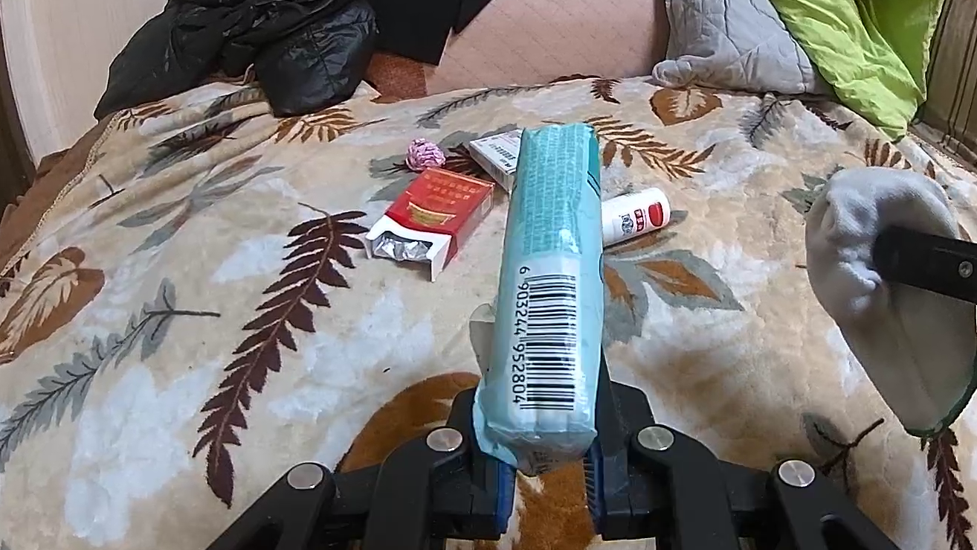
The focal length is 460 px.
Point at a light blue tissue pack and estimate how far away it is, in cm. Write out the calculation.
Position in the image: (553, 280)
Edges: (497, 294), (603, 301)
Span in pixels = √((603 − 497)² + (301 − 294)²) = 106 px
Real span ≈ 2.0 cm
Depth = focal length × real span / span in pixels = 460 × 2.0 / 106 = 8.7 cm
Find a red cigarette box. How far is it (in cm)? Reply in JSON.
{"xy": [434, 213], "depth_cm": 30.2}
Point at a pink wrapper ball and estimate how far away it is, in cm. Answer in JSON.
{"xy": [424, 155], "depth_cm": 38.1}
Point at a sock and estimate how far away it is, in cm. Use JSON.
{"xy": [880, 295], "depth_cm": 12.8}
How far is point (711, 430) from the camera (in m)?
0.187
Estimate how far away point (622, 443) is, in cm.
7.8
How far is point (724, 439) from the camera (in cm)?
18.2
